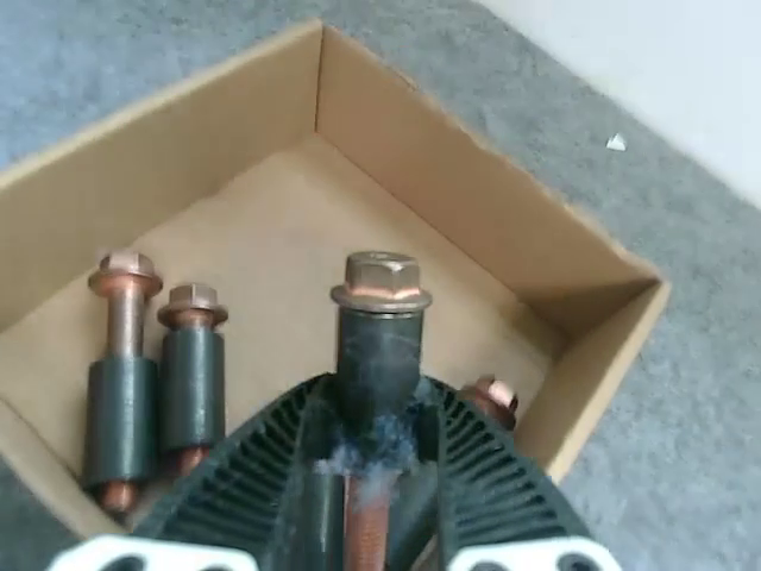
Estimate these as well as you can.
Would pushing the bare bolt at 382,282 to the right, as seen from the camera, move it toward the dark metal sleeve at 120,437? no
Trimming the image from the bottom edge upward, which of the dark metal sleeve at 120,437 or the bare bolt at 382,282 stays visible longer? the bare bolt
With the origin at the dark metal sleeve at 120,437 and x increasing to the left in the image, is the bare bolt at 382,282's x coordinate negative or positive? negative
